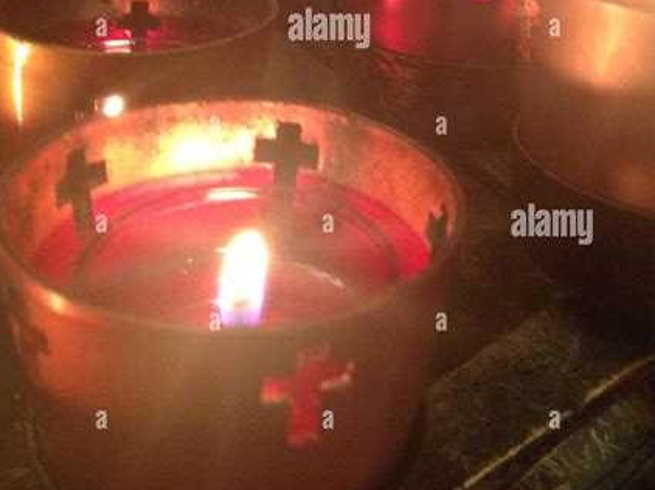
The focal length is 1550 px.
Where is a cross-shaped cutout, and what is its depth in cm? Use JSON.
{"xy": [308, 391], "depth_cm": 20.2}
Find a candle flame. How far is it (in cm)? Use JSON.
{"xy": [242, 278], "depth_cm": 23.8}
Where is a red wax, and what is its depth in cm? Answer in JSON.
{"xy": [207, 220], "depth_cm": 27.2}
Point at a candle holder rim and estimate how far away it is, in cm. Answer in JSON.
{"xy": [225, 334], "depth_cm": 19.6}
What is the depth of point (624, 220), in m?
0.268
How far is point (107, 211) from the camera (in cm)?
26.1
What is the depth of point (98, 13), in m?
0.331
